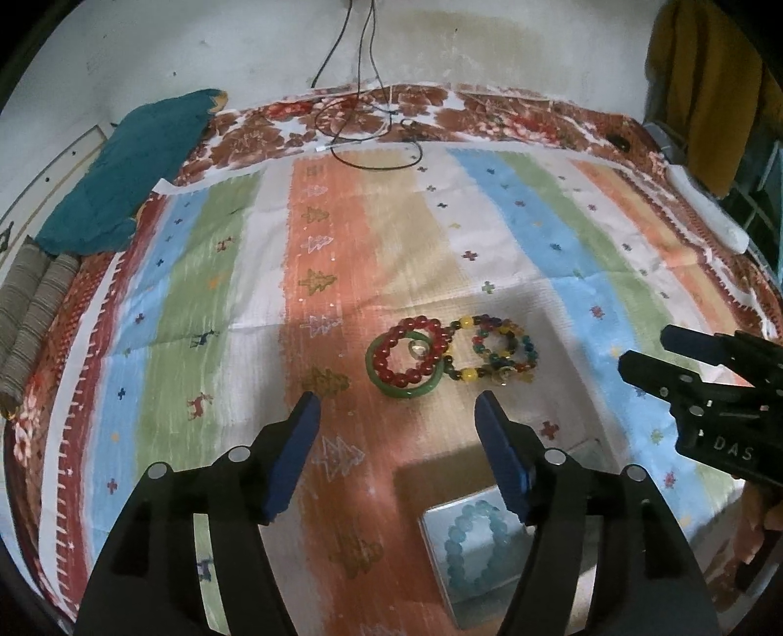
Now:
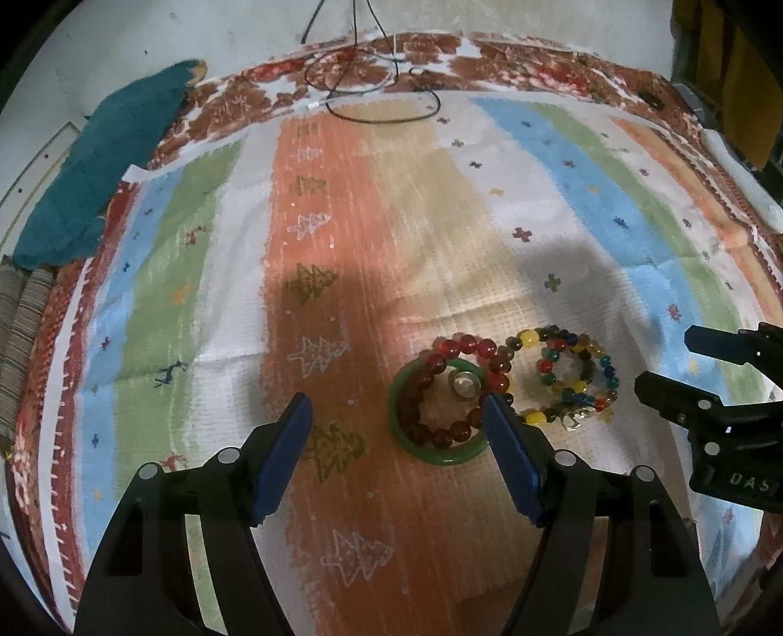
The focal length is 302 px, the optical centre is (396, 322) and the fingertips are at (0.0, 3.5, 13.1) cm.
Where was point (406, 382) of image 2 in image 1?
[379, 345]
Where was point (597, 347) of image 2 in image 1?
[518, 329]
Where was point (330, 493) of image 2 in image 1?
[323, 410]
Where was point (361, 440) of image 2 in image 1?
[346, 379]
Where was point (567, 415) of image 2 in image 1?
[494, 373]
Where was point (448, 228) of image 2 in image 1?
[415, 250]
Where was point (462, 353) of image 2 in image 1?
[417, 328]
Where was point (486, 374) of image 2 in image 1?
[433, 342]
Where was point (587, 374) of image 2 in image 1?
[511, 347]
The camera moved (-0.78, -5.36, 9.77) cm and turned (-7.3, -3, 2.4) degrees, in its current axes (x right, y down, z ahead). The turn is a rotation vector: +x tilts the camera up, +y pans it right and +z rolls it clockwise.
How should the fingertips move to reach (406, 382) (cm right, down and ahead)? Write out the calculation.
In image 1: (379, 345)
Lens distortion: small
Without the rotation = (379, 345) rotated by (7.3, 3, -2.4) degrees = (395, 307)
Disparity in y = 307 - 382 = -75 px
Pixels from centre = 307 - 322 = -15 px
Depth = (focal length * move down - pixels from centre * move ahead) / disparity = (302 * (-5.36) - (-15) * 9.77) / (-75) = (-1618.72 - (-146.55)) / (-75) = -1472.17 / (-75) = 19.6 cm
Right of the camera = (x - centre x) * depth / focal length = (406 - 396) * 19.6 / 302 = 0.6 cm
Down from the camera = (y - centre y) * depth / focal length = (382 - 322) * 19.6 / 302 = 3.9 cm
From the fingertips = (right, down, depth) - fingertips = (0.6, 3.9, 19.6) - (0.0, 3.5, 13.1) = (0.6, 0.4, 6.5) cm
Between the fingers? no
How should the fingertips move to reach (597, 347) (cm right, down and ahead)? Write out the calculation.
In image 1: (518, 329)
Lens distortion: large, but it mostly cancels out here
Without the rotation = (518, 329) rotated by (7.3, 3, -2.4) degrees = (537, 284)
Disparity in y = 284 - 347 = -63 px
Pixels from centre = 284 - 322 = -38 px
Depth = (focal length * move down - pixels from centre * move ahead) / disparity = (302 * (-5.36) - (-38) * 9.77) / (-63) = (-1618.72 - (-371.26)) / (-63) = -1247.46 / (-63) = 19.8 cm
Right of the camera ~ 15.7 cm
Down from the camera ~ 1.9 cm
From the fingertips = (right, down, depth) - fingertips = (15.7, 1.9, 19.8) - (0.0, 3.5, 13.1) = (15.7, -1.6, 6.7) cm
Between the fingers? no
